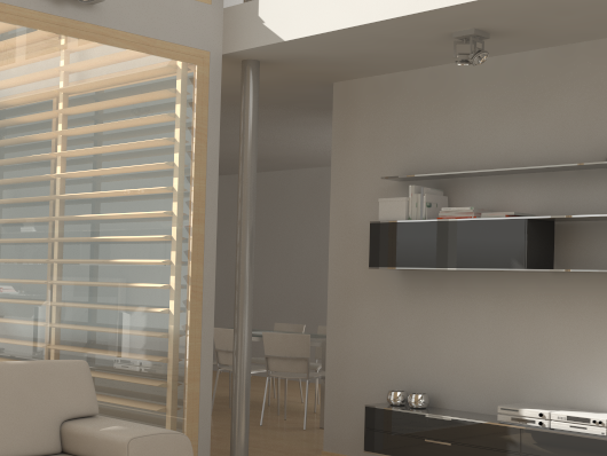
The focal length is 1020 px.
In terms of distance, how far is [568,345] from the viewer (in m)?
5.92

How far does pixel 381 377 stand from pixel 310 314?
230 inches

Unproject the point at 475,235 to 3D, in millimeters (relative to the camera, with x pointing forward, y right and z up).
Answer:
(6065, 1030, -45)

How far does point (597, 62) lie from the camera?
19.4 feet

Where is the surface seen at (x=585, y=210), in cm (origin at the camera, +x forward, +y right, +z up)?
(589, 164, 10)

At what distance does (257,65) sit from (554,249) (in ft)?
7.43

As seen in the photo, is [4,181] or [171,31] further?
[171,31]

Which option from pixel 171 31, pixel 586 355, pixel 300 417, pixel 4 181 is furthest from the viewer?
pixel 300 417

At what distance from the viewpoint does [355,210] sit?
717 cm

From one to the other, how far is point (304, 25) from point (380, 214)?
4.41 feet

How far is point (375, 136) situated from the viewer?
708cm

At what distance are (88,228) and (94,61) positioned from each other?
3.17 feet

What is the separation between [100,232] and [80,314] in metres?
0.49

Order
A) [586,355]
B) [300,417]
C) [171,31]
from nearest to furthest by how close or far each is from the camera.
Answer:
1. [586,355]
2. [171,31]
3. [300,417]

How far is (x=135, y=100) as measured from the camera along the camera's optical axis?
6.10 m

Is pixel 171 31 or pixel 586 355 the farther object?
pixel 171 31

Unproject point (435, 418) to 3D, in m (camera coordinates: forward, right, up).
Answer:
(6.19, 0.81, -1.17)

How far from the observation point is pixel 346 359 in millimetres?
7145

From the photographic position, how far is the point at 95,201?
5885 millimetres

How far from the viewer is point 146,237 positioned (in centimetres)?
613

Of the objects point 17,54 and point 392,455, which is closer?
point 17,54

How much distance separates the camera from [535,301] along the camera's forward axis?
20.0 ft

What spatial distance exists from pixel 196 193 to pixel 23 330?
1449 millimetres
